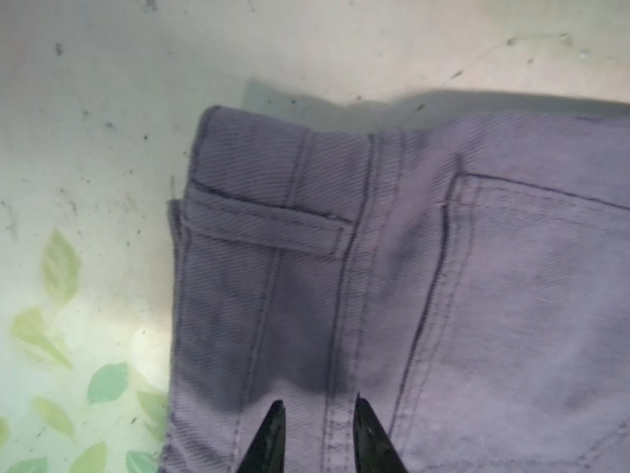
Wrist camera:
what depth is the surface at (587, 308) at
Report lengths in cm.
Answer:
10.0
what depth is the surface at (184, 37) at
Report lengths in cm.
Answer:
10.1
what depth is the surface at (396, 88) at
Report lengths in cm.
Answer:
10.5
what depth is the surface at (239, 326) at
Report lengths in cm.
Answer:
9.6
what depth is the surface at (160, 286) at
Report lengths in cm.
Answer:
11.6
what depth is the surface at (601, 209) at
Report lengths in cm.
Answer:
9.6
